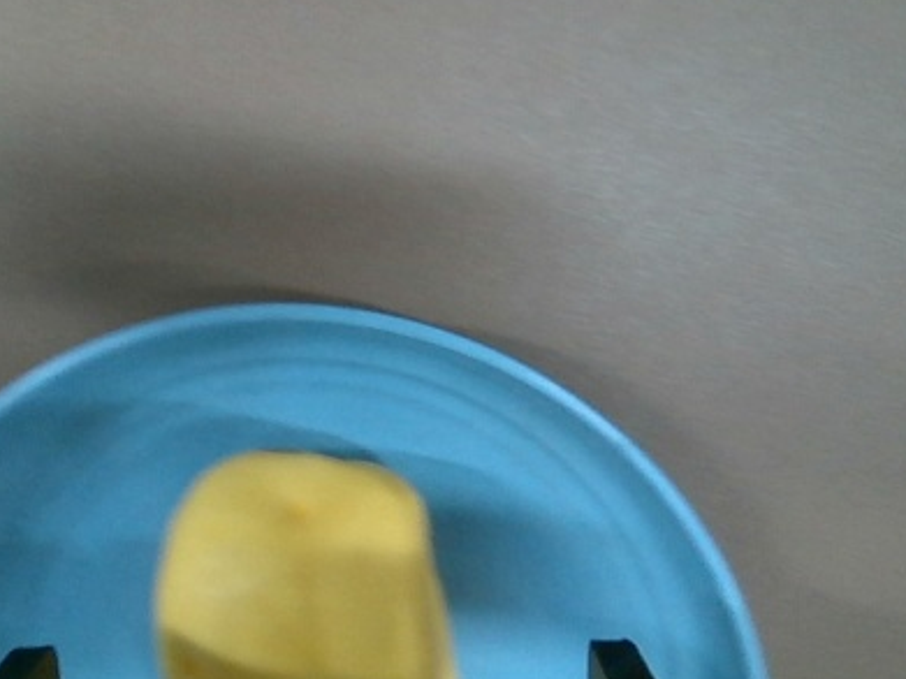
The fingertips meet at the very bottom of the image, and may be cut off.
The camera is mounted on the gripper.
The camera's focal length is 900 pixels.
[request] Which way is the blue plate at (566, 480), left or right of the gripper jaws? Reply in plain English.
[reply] From the hand's current position, the blue plate is to the right.
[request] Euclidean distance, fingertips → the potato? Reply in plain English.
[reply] The gap from the gripper tips to the potato is around 0.7 cm.
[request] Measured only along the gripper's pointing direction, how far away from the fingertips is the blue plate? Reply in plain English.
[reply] Counting only the direction the gripper points, the blue plate is ahead of the jaw tips by 2.7 cm.
